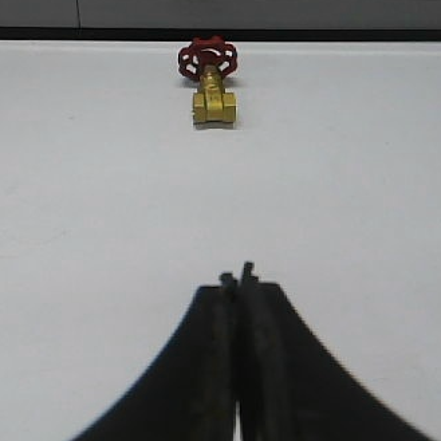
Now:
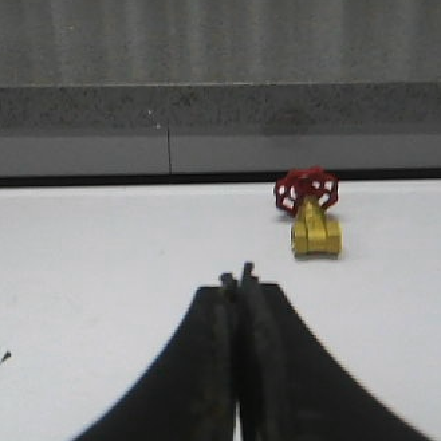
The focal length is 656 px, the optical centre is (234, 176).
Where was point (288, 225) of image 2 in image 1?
[190, 93]
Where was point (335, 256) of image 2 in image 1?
[230, 125]
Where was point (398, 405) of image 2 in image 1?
[267, 262]
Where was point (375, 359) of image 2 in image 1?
[254, 223]
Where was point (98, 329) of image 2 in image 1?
[17, 195]
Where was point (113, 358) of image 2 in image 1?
[32, 223]
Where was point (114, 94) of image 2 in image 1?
out of view
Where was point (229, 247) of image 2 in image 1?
[136, 112]
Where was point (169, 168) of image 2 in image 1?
[77, 22]
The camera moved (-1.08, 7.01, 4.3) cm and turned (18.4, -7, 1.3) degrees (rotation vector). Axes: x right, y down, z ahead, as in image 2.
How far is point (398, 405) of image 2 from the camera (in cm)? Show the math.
Match in image 1: (267, 262)
Lens distortion: small
Corrected for the turn = (267, 262) rotated by (-18.4, 7, -1.3) degrees = (361, 496)
Shift in y = 496 - 405 = 91 px
Pixels from centre = 496 - 176 = 320 px
Depth = (focal length · move down - pixels from centre · move ahead) / shift = (656 · 7.01 - 320 · 4.3) / 91 = (4598.56 - 1376) / 91 = 3222.56 / 91 = 35.4 cm
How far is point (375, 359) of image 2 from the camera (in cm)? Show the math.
Match in image 1: (254, 223)
Lens distortion: small
Corrected for the turn = (254, 223) rotated by (-18.4, 7, -1.3) degrees = (344, 448)
Shift in y = 448 - 359 = 89 px
Pixels from centre = 448 - 176 = 272 px
Depth = (focal length · move down - pixels from centre · move ahead) / shift = (656 · 7.01 - 272 · 4.3) / 89 = (4598.56 - 1169.6) / 89 = 3428.96 / 89 = 38.5 cm
